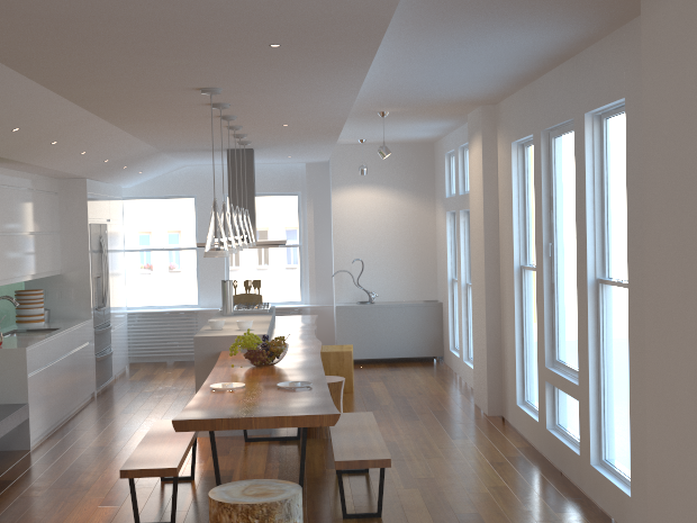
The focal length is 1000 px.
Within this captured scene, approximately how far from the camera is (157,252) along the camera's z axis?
42.8 feet

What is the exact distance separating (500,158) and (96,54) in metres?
4.55

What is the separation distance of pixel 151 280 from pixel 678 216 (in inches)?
382

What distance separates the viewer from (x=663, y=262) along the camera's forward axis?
4.39 metres

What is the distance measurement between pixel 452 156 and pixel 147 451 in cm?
657

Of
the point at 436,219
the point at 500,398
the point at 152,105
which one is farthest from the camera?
the point at 436,219

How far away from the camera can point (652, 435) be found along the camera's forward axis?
181 inches

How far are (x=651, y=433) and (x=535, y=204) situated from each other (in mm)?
2925

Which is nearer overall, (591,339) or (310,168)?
(591,339)

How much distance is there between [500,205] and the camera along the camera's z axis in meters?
8.52

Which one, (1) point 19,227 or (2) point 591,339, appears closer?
(2) point 591,339

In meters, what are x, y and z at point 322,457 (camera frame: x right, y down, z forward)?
(-0.19, 1.44, 7.34)

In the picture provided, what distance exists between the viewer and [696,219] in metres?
4.02

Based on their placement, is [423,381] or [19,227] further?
[423,381]

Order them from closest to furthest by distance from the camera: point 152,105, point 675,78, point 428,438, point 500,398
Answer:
point 675,78
point 152,105
point 428,438
point 500,398

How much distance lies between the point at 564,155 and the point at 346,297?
6.12 m

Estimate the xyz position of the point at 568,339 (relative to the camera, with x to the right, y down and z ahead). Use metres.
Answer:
(1.50, 0.53, 6.77)

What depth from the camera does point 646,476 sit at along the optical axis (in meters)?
5.05

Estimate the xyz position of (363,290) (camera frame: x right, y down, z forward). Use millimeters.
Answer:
(192, 369, 12555)

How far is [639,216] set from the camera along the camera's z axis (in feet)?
16.6

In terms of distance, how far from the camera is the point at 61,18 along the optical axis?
385 centimetres

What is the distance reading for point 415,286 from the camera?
41.3 feet

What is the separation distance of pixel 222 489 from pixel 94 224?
6.15 m
